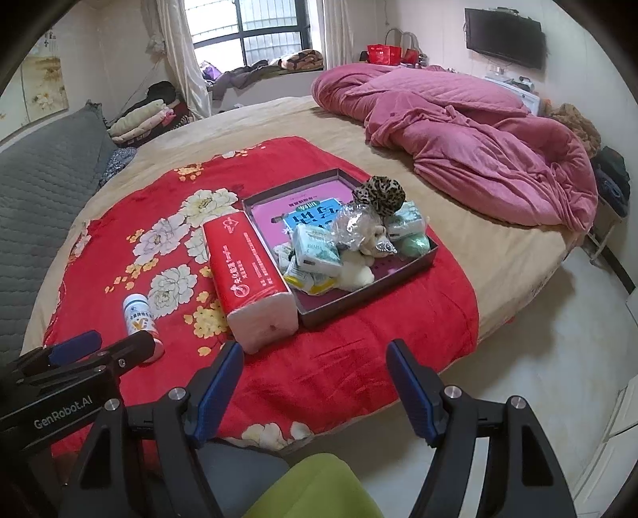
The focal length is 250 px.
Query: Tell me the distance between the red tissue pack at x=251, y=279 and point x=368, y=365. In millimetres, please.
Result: 163 millimetres
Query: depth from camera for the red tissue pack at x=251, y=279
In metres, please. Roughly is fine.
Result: 0.25 metres
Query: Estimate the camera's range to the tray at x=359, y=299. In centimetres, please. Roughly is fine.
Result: 31 centimetres
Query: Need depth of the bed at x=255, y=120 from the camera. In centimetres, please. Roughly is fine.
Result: 107 centimetres
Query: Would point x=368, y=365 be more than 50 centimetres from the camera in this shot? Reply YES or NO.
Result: NO
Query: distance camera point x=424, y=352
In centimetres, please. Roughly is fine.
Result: 27 centimetres
